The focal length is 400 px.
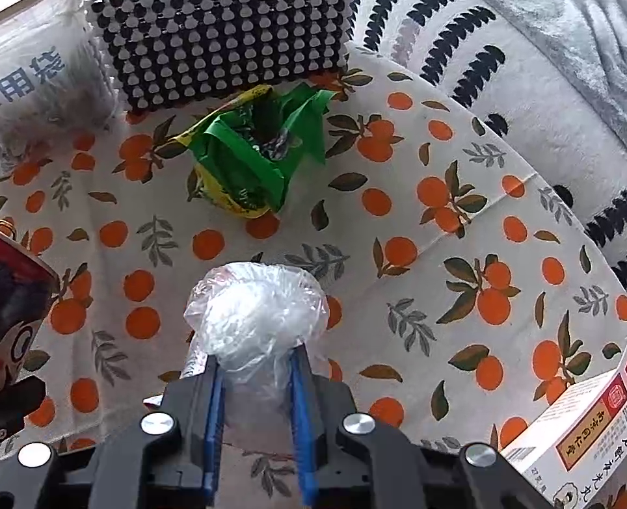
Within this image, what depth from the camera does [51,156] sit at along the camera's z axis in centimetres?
26.3

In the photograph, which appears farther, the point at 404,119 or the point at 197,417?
the point at 404,119

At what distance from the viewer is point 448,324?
0.227m

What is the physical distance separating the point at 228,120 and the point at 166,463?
17.8 centimetres

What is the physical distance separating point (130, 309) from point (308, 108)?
0.155m

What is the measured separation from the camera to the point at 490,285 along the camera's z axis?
0.240 meters

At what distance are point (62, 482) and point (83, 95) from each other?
0.878 ft

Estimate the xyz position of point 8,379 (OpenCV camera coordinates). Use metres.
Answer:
(-0.128, 0.055, 0.128)

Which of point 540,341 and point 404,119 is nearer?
point 540,341

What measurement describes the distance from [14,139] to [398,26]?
40.3 cm

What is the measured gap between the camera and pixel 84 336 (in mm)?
208

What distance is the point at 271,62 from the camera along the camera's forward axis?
28.4cm

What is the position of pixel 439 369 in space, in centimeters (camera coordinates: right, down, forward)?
(7.3, 6.5, 21.6)

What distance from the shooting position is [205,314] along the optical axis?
0.120 meters

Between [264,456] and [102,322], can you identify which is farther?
[102,322]

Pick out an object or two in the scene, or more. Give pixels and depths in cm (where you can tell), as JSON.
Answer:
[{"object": "grey blanket", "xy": [613, 45]}, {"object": "small white carton", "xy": [581, 428]}, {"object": "bag-lined bin", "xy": [9, 90], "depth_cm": 18.9}, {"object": "black-and-white studded box", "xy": [224, 19], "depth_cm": 23.5}, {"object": "plastic-wrapped paper cup", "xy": [256, 324], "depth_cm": 11.4}]

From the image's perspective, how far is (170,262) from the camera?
0.233 m

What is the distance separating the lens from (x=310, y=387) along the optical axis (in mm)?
93
